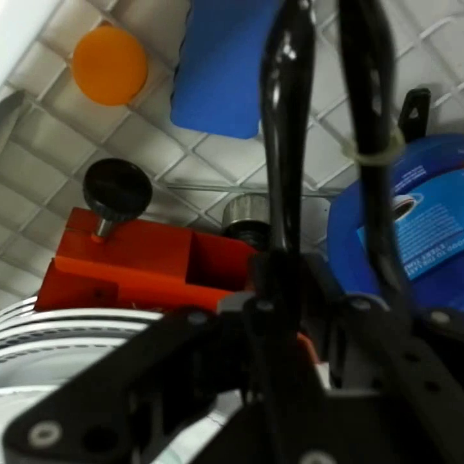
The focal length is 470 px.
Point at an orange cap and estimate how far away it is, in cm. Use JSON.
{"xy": [110, 64], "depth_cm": 25.2}
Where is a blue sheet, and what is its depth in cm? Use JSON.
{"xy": [227, 71], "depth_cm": 24.1}
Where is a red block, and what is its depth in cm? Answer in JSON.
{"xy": [142, 258], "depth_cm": 28.9}
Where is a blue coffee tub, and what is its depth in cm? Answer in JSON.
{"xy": [457, 258], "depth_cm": 22.1}
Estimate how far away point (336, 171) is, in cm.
32.5
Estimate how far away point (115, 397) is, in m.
0.091
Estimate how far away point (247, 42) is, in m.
0.230
